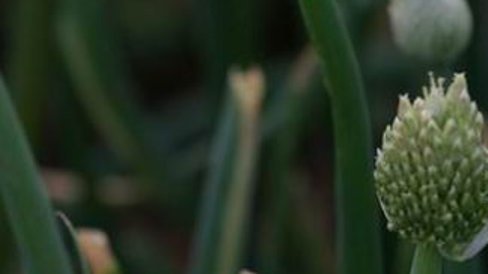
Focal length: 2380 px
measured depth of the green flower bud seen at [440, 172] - 48.7 cm
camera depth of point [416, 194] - 48.8 cm
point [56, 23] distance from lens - 95.9 cm
